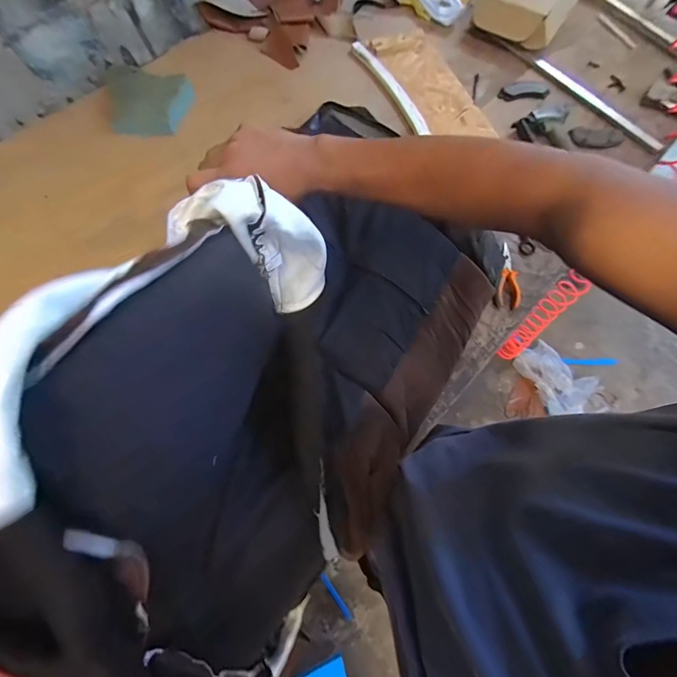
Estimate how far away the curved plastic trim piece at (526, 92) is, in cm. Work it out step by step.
Edges: (497, 94), (549, 90)
True size ~ 15.3 cm
Apparent size = sqrt((549 - 497)**2 + (94 - 90)**2) = 52 px
Focal length ~ 330 px
Depth = focal length * true size / apparent size = 330 * 15.3 / 52 = 97.1 cm
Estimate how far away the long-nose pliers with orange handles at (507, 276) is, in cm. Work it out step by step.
Edges: (507, 244), (497, 307)
True size ~ 14.2 cm
Apparent size = sqrt((507 - 497)**2 + (307 - 244)**2) = 64 px
Depth = focal length * true size / apparent size = 330 * 14.2 / 64 = 73.2 cm
